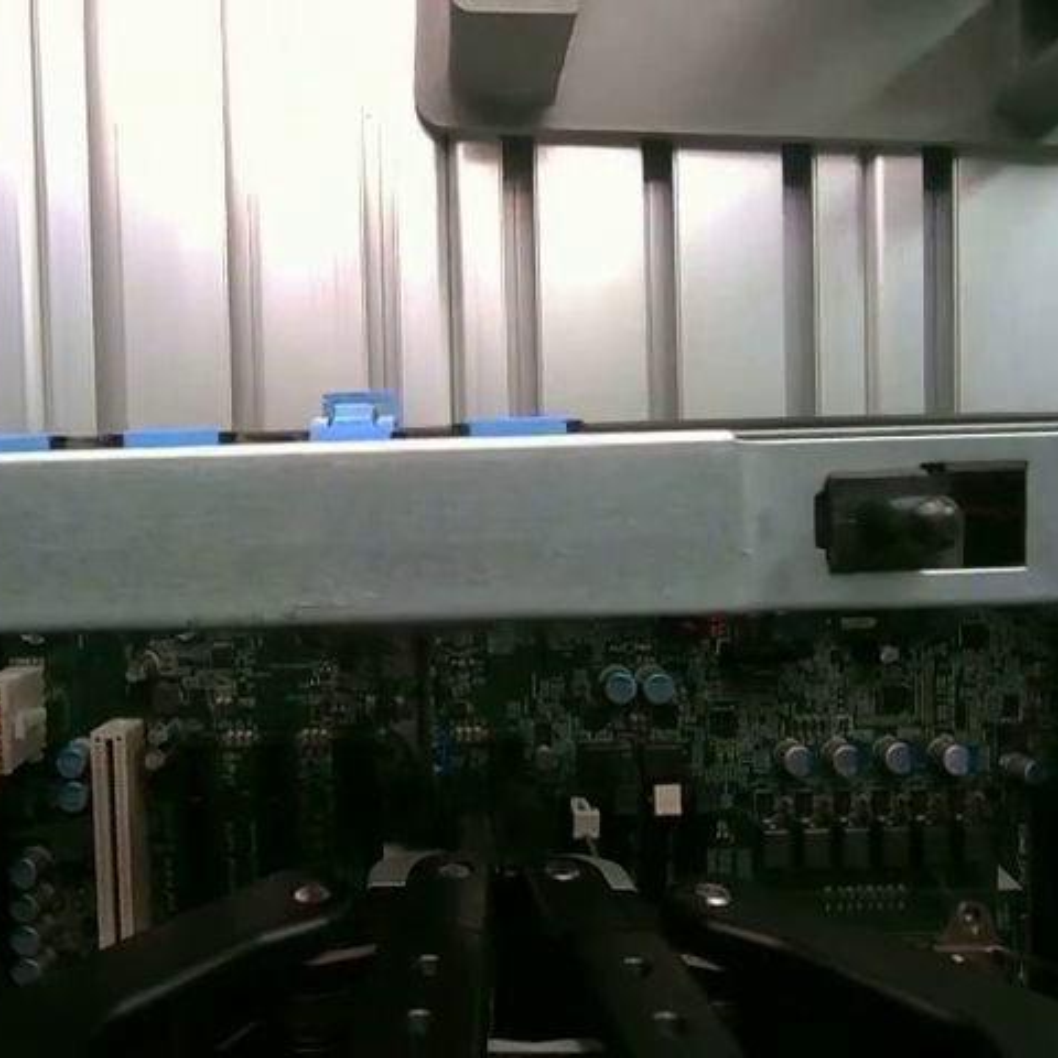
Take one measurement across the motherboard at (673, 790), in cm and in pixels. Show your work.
Actual span ≈ 27.6 cm
Edge pixels: (1, 809), (1041, 781)
Apparent span = √((1041 - 1)² + (809 - 781)²) = 1040 px
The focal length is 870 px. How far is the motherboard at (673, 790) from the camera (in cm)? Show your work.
Distance = focal length · actual span / apparent span = 870 · 27.6 / 1040 = 23.1 cm
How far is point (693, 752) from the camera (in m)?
0.23
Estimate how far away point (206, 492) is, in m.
0.08
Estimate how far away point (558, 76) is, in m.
0.23
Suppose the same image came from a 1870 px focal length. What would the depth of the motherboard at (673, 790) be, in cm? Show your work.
Distance = focal length · actual span / apparent span = 1870 · 27.6 / 1040 = 49.6 cm
